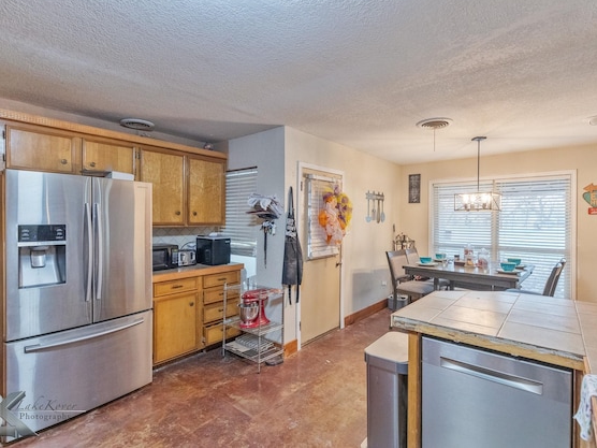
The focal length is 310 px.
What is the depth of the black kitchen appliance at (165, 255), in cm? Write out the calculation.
Opposite edges: (165, 243), (165, 269)
Real size ≈ 25.9 cm
Apparent size = 269 - 243 = 26 px
Distance = focal length * real size / apparent size = 310 * 25.9 / 26 = 308.8 cm
